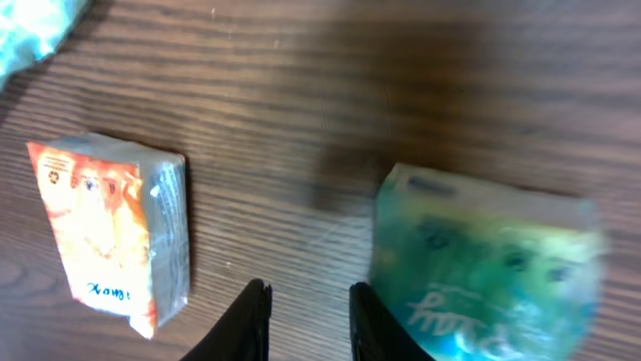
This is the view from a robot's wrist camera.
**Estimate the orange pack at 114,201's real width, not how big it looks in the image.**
53 mm

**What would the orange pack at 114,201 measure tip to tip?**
75 mm

